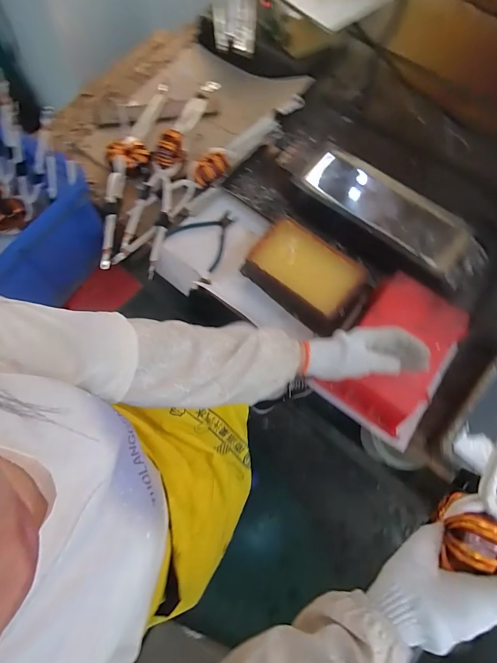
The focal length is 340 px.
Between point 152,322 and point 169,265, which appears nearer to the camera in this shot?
point 152,322

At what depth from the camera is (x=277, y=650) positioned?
325 mm

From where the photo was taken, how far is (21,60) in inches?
57.62

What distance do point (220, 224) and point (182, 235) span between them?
8.7cm

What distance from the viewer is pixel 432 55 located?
0.863 meters

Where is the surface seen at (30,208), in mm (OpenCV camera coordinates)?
(-474, -267, 742)

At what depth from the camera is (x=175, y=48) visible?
0.951 meters

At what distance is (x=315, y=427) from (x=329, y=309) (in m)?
0.759

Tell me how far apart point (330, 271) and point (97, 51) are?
53.06 inches

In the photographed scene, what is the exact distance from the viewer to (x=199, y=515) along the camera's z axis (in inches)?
19.30

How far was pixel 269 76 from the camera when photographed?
0.910 meters

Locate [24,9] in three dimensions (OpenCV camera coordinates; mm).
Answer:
(-799, -1145, 1213)

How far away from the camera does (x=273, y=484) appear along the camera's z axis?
4.217 ft

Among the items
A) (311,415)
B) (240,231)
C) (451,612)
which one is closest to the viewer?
(451,612)

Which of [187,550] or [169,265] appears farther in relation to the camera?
[169,265]

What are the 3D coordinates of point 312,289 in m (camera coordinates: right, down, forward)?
(0.122, -0.080, 0.654)

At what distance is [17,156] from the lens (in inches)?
25.88

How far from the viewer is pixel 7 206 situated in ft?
2.352

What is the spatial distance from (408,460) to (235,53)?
133.4 centimetres

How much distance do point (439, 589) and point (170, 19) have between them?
163.0 cm

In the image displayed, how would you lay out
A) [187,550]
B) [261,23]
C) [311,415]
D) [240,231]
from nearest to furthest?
[187,550] < [240,231] < [261,23] < [311,415]

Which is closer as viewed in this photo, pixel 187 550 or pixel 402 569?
pixel 402 569

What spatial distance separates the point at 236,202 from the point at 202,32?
59.2cm
